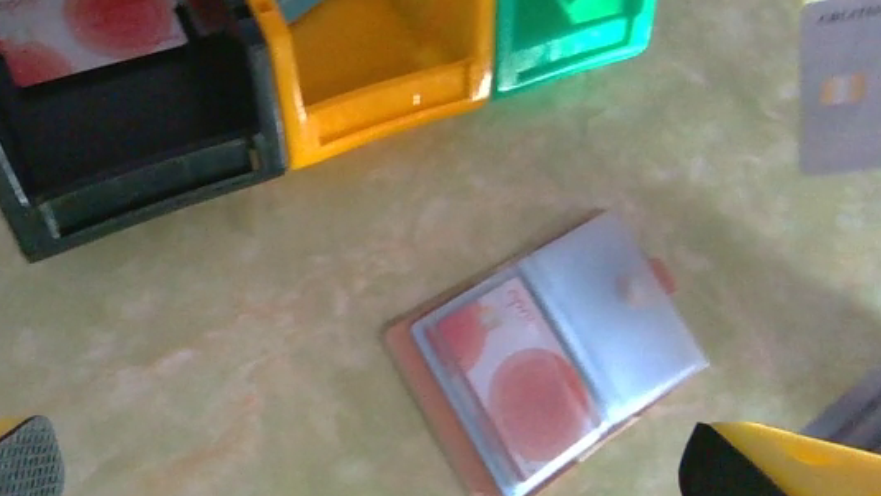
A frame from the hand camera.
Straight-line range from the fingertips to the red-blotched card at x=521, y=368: 25 cm.
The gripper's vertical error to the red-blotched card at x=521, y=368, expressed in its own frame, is 15 cm down.
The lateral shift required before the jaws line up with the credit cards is 15 cm to the left.
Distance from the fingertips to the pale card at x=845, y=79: 19 cm.
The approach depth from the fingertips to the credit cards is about 26 cm.
